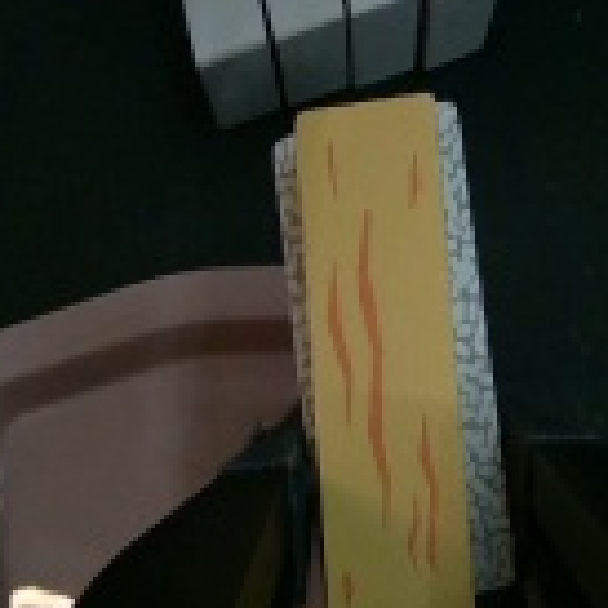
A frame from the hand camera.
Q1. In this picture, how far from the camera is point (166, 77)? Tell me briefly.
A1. Estimated at 229 millimetres.

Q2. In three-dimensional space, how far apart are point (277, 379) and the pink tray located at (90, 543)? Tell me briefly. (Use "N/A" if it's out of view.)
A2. Roughly 64 millimetres.

